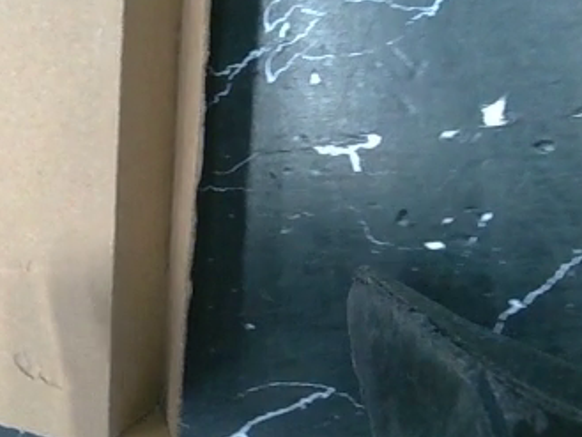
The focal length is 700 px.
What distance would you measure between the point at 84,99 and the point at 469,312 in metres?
0.11

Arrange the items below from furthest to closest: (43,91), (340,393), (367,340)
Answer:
(340,393) → (43,91) → (367,340)

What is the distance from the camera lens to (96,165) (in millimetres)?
162

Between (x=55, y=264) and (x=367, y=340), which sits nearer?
(x=367, y=340)

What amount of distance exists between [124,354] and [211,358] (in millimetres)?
29

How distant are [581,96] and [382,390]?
0.08 metres

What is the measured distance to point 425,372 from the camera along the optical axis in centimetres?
11.2

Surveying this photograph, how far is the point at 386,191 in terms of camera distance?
0.589 ft

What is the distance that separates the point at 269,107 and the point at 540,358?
0.334ft

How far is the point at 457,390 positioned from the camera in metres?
0.10

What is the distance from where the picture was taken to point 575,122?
169 mm

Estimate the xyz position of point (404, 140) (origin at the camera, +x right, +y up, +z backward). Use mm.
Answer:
(27, 19, -177)

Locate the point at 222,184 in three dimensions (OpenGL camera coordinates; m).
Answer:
(-0.019, 0.009, -0.189)

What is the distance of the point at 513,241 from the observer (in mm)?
174

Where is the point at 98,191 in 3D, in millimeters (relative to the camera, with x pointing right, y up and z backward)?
(-46, 6, -163)

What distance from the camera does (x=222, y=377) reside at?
195 mm

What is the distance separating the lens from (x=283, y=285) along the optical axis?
7.40 inches

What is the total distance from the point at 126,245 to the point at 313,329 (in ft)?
0.18

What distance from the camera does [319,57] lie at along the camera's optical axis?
17.9 cm

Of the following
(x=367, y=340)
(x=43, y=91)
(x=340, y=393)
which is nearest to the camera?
(x=367, y=340)

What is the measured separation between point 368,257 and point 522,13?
0.221 feet

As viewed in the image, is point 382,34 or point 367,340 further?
point 382,34

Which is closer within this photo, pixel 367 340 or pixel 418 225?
pixel 367 340
